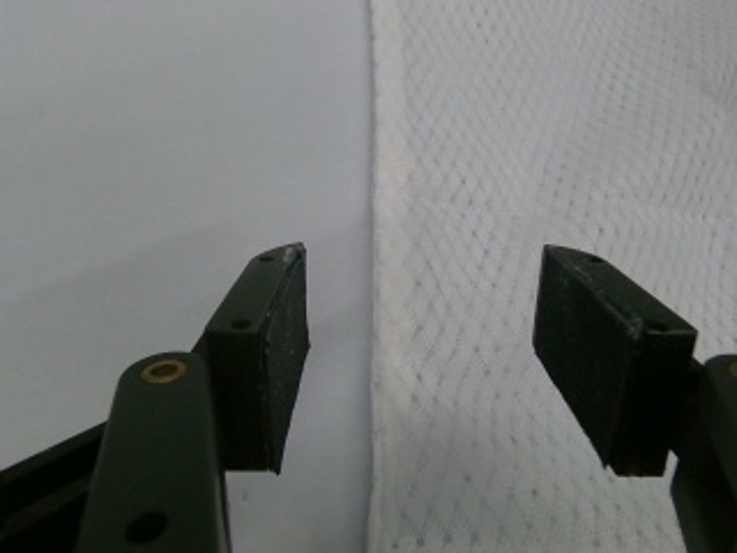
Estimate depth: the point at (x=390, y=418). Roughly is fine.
About 14 cm from the camera.
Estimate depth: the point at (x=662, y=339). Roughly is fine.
About 7 cm from the camera.
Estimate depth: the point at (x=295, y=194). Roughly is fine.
About 16 cm from the camera.
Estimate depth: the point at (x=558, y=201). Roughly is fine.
About 18 cm from the camera.
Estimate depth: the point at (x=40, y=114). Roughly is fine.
About 15 cm from the camera.
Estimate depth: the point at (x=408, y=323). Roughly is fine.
About 15 cm from the camera.
